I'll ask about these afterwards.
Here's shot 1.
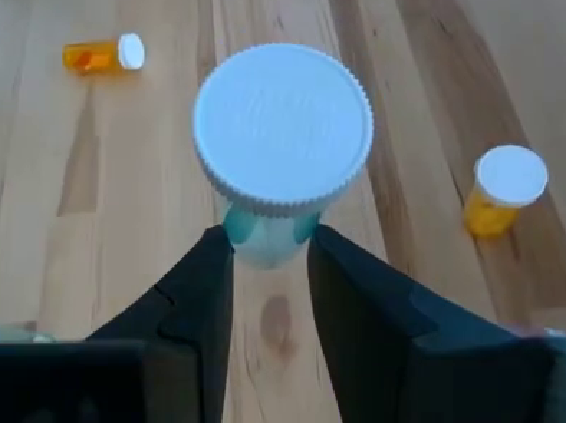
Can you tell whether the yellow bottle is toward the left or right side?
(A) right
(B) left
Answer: A
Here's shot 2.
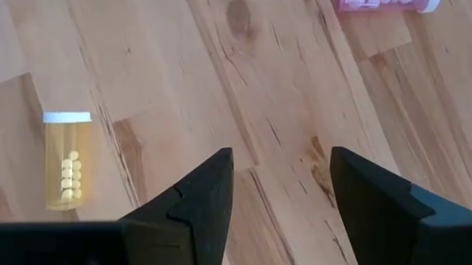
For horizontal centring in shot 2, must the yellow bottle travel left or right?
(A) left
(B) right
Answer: B
